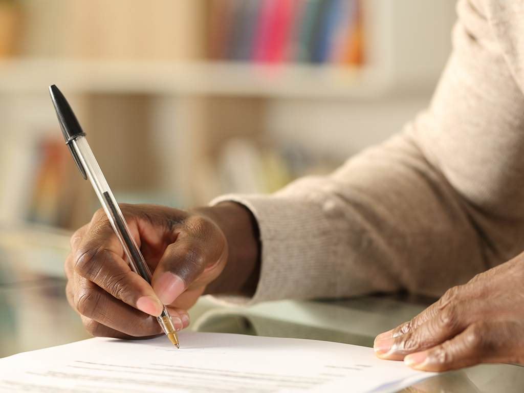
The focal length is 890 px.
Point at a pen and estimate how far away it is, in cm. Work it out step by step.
Position in the image: (104, 195)
Endpoints: (49, 86), (177, 346)
Size in the image = sqrt((177 - 49)**2 + (346 - 86)**2) = 290 px
Physical size ~ 14.6 cm
Distance = focal length * physical size / size in the image = 890 * 14.6 / 290 = 44.8 cm
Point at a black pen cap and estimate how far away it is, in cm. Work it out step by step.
Position in the image: (67, 123)
Endpoints: (53, 84), (86, 178)
Size in the image = sqrt((86 - 53)**2 + (178 - 84)**2) = 100 px
Physical size ~ 5.0 cm
Distance = focal length * physical size / size in the image = 890 * 5.0 / 100 = 44.5 cm
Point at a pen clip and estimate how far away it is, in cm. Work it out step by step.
Position in the image: (77, 157)
Endpoints: (61, 122), (86, 179)
Size in the image = sqrt((86 - 61)**2 + (179 - 122)**2) = 62 px
Physical size ~ 3.2 cm
Distance = focal length * physical size / size in the image = 890 * 3.2 / 62 = 45.9 cm
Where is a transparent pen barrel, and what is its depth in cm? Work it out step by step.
Position in the image: (111, 208)
Endpoints: (77, 137), (149, 283)
Size in the image = sqrt((149 - 77)**2 + (283 - 137)**2) = 163 px
Physical size ~ 8.2 cm
Distance = focal length * physical size / size in the image = 890 * 8.2 / 163 = 44.8 cm
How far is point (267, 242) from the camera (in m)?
0.531
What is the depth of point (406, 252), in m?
0.578
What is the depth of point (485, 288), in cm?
41.3
